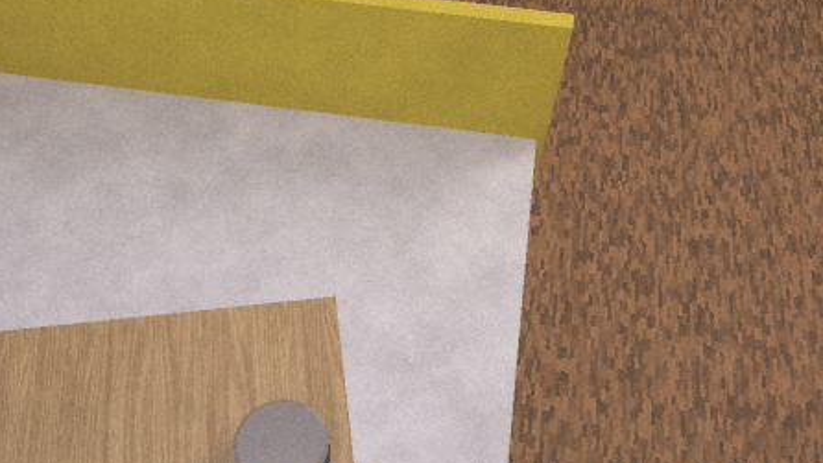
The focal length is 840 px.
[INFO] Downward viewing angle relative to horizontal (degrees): 55 degrees
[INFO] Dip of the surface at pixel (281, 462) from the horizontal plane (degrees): 0 degrees
